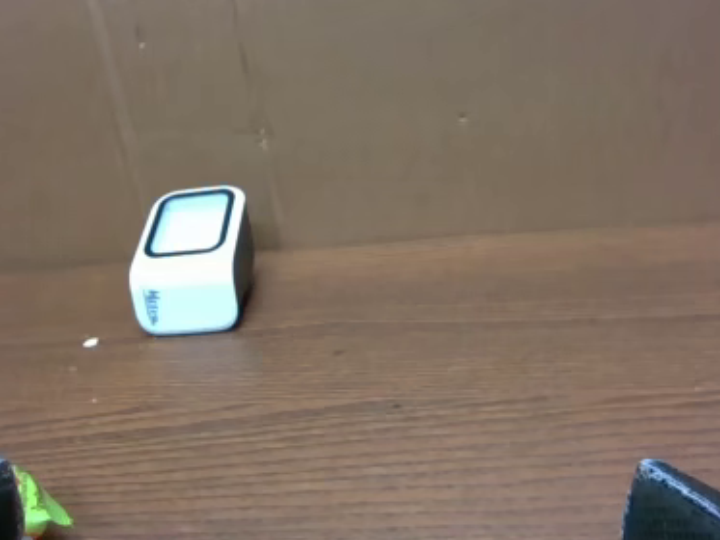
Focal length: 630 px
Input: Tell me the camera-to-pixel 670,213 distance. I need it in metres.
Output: ~0.602m
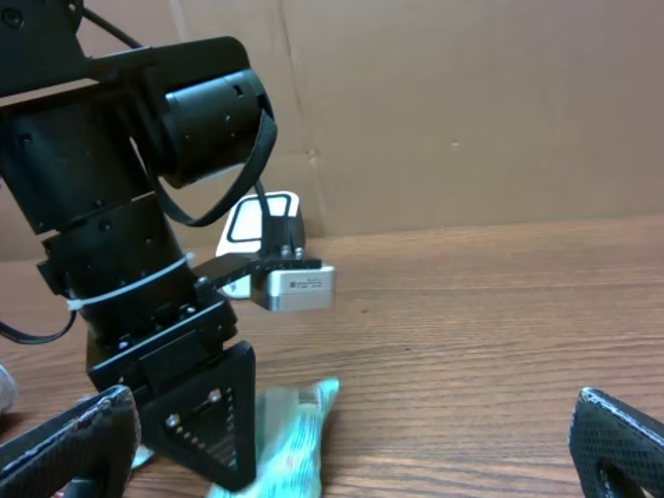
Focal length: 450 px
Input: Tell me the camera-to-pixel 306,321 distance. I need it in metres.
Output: ~0.472m
